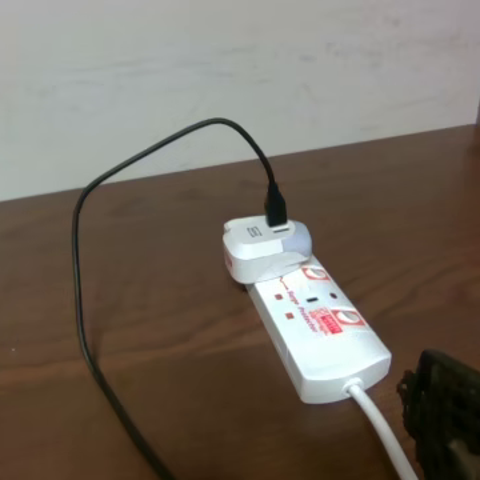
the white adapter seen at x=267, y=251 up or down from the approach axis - down
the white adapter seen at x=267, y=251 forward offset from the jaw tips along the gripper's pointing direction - 23.6 centimetres
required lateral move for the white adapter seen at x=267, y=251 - right
